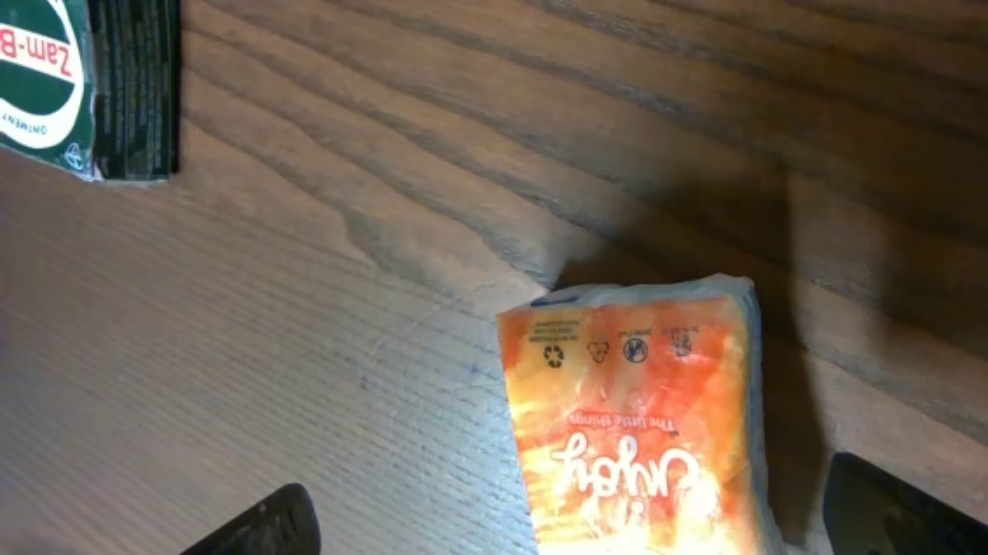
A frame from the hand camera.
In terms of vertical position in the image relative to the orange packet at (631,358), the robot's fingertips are further down.
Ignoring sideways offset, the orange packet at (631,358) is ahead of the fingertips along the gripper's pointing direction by 0.018m.
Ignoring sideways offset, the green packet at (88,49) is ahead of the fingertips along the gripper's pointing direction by 0.091m.
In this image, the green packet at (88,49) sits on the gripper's left.
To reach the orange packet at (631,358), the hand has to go right.
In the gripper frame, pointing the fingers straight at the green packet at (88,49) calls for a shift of 0.124m left and 0.073m up.
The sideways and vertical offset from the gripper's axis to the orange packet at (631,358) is 0.014m right and 0.021m up.
